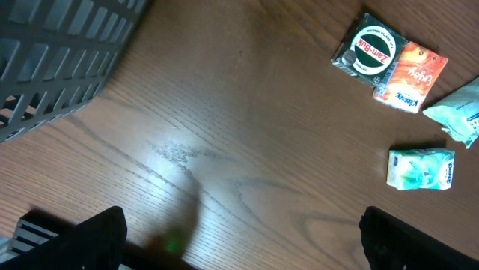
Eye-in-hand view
How far is the fingertip position from the green Zam-Buk box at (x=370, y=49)?
28.2 centimeters.
Let me know the depth of the green tissue pack at (x=420, y=168).
31.9 centimeters.
State whether the green tissue pack at (x=420, y=168) appears left or right of the gripper.
Right.
